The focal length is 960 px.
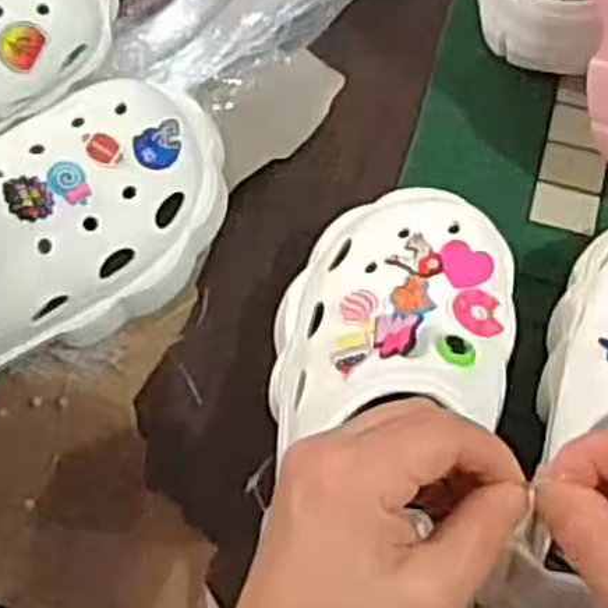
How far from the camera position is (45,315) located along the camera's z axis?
0.500m

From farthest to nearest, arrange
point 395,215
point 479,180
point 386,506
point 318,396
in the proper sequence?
point 479,180
point 395,215
point 318,396
point 386,506

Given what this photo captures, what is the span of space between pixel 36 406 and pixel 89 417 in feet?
0.103

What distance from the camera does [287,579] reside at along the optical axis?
0.317m

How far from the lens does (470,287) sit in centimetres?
47.7

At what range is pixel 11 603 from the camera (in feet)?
1.664

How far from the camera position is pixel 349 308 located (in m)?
0.482

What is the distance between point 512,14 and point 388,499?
36.6cm

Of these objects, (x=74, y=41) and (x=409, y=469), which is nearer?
(x=409, y=469)

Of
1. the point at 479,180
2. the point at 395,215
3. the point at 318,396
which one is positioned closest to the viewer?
the point at 318,396

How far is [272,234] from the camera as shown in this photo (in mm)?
579

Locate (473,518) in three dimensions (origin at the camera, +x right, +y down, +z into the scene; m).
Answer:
(0.057, 0.071, 0.331)

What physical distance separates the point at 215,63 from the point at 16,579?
12.78 inches

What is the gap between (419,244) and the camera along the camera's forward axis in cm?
49.3

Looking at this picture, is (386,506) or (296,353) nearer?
(386,506)

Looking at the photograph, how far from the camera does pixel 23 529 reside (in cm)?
51.9

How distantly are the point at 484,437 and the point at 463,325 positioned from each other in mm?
127

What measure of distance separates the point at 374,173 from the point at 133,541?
0.261 meters

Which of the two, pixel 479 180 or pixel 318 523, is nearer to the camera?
pixel 318 523

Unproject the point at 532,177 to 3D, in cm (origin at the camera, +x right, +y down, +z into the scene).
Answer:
(14.1, -7.8, 59.2)

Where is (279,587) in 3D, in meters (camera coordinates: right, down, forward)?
(-0.008, 0.090, 0.318)

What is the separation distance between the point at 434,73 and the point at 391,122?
0.153 ft

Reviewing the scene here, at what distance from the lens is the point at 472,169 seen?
59.8cm
